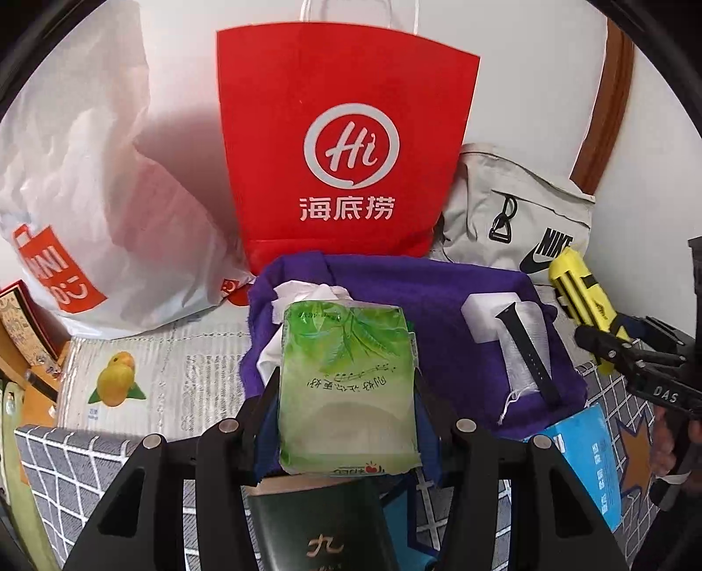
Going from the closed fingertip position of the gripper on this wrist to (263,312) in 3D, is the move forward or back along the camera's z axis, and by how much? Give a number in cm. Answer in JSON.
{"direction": "forward", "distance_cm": 10.4}

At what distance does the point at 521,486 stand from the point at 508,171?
34.9 cm

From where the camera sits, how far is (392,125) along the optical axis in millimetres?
195

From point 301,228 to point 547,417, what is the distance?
33.4cm

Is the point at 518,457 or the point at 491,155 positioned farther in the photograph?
the point at 491,155

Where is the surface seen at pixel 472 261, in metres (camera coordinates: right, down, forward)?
(0.168, -0.058, 0.329)

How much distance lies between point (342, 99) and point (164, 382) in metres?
0.302

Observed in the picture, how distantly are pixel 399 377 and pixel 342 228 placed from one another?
20.8cm

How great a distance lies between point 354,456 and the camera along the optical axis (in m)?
0.086

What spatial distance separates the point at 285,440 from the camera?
88 millimetres

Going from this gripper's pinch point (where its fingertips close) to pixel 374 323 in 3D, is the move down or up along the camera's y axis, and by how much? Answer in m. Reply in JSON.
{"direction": "up", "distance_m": 0.027}

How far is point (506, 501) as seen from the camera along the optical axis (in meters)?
0.169

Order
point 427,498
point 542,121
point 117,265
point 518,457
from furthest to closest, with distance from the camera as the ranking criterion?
point 542,121 → point 427,498 → point 117,265 → point 518,457

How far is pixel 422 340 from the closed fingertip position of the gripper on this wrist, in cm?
16.3

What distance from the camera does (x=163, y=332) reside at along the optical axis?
0.810 ft

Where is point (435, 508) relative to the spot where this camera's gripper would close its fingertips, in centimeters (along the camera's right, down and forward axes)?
(7.4, 13.4, 3.8)

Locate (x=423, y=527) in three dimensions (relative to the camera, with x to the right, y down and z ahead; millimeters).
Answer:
(63, 181, 159)

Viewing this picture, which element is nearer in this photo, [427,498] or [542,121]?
[427,498]

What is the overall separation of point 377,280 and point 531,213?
0.235 meters

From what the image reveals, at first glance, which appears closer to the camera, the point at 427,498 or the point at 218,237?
the point at 427,498

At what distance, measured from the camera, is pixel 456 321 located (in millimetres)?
292

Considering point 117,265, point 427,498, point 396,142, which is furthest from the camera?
point 396,142

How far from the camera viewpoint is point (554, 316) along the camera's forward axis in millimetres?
276

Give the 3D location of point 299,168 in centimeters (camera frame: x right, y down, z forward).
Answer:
(-4.2, -12.3, 21.7)

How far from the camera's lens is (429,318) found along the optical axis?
11.47 inches

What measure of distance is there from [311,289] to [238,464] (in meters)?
0.204

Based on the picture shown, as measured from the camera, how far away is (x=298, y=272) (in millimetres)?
279
